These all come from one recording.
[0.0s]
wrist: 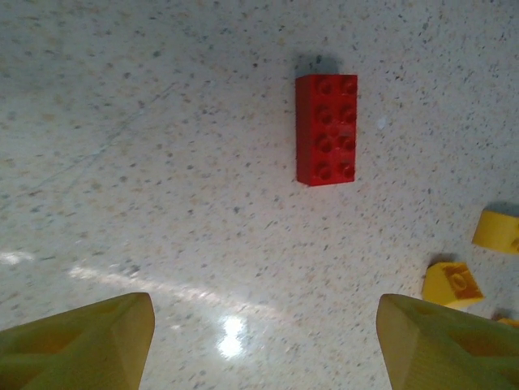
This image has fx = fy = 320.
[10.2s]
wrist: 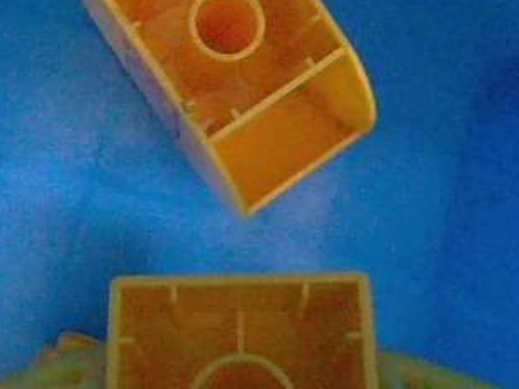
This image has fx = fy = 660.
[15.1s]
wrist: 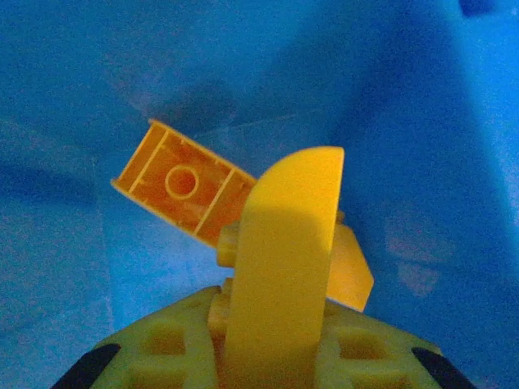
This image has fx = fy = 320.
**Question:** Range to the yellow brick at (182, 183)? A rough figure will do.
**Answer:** Roughly 0.13 meters.

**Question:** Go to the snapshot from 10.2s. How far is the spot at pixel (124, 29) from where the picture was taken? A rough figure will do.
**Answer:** Roughly 0.11 meters.

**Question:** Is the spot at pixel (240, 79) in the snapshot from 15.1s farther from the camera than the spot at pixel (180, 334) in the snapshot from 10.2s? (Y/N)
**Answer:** Y.

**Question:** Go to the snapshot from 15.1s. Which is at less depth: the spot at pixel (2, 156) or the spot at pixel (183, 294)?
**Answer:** The spot at pixel (2, 156).

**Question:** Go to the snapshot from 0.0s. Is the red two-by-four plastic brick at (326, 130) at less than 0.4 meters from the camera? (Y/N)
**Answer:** Y.

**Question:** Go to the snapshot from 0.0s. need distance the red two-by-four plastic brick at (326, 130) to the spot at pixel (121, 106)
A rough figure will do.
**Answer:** Roughly 0.11 meters.

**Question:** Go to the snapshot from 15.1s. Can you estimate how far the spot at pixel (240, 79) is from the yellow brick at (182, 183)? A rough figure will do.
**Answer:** Roughly 0.05 meters.

